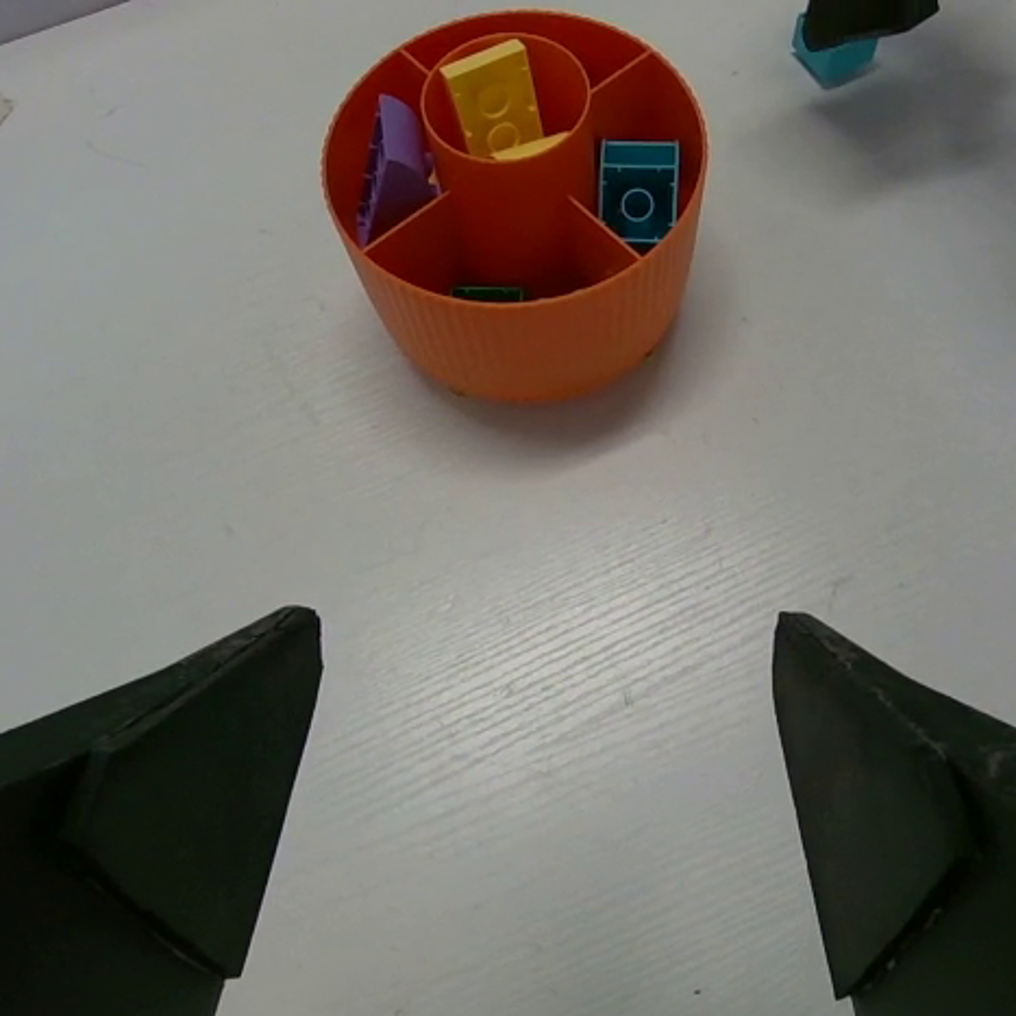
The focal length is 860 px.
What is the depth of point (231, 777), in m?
0.11
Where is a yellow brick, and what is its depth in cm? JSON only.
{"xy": [490, 81], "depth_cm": 31.5}
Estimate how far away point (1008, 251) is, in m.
0.42
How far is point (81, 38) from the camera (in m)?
0.49
